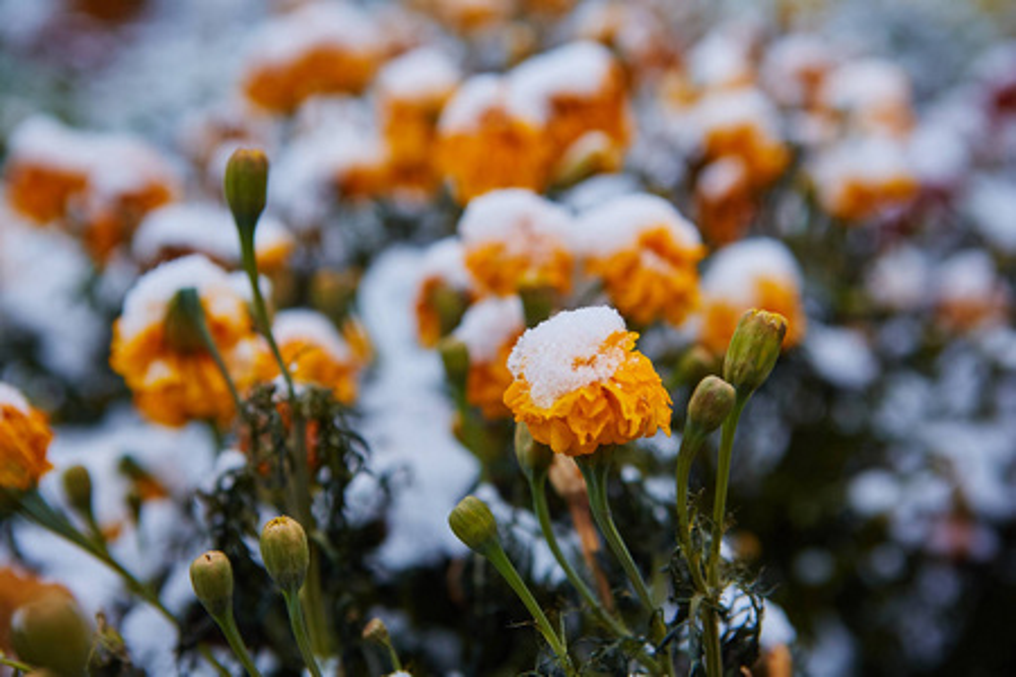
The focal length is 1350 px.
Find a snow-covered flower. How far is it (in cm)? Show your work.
Location: (186, 366)
Endpoints: (184, 258), (186, 420)
Span in pixels = sqrt((186 - 184)^2 + (420 - 258)^2) = 162 px
Physical span ≈ 5.0 cm
Depth = focal length * physical span / span in pixels = 1350 * 5.0 / 162 = 41.7 cm
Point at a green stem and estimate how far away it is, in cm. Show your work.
Location: (606, 520)
Endpoints: (585, 456), (649, 612)
Span in pixels = sqrt((649 - 585)^2 + (612 - 456)^2) = 169 px
Physical span ≈ 4.0 cm
Depth = focal length * physical span / span in pixels = 1350 * 4.0 / 169 = 32.0 cm
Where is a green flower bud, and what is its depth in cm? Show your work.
Location: (247, 188)
Endpoints: (244, 238), (247, 150)
Span in pixels = sqrt((247 - 244)^2 + (238 - 150)^2) = 88 px
Physical span ≈ 2.4 cm
Depth = focal length * physical span / span in pixels = 1350 * 2.4 / 88 = 36.8 cm
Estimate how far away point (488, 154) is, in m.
0.500
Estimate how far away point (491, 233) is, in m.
0.425
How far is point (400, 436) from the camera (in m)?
0.522
